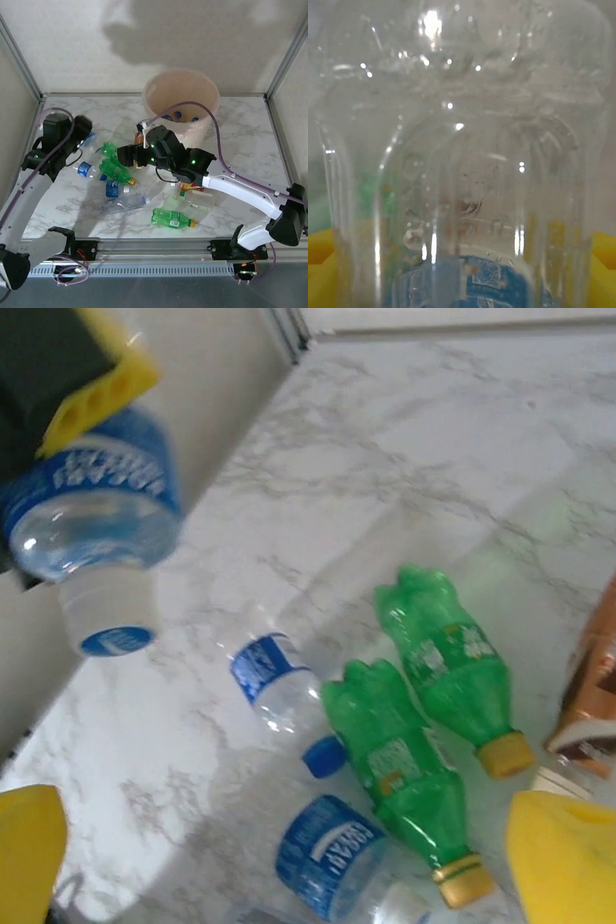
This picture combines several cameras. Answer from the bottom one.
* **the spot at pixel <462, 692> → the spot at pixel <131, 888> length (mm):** 314
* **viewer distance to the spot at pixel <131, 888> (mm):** 409
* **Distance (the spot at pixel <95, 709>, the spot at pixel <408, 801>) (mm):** 366
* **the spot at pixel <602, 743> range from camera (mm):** 294
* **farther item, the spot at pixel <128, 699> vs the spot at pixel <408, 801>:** spot at pixel <128, 699>
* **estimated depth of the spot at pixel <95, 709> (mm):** 528
